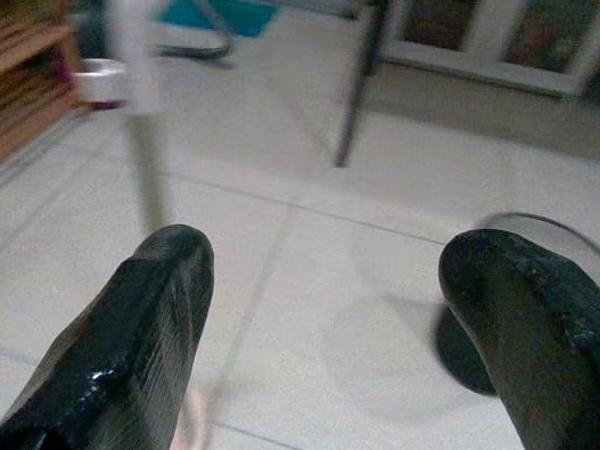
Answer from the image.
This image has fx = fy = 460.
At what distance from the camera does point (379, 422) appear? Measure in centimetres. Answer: ~75.1 centimetres
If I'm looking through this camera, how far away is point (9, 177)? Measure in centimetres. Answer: ~107.8 centimetres
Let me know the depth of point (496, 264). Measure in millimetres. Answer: ~83 millimetres
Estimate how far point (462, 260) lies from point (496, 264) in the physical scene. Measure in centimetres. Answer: ~1.4 centimetres
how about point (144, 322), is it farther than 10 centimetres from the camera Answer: No
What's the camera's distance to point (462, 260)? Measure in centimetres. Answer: ~9.7 centimetres
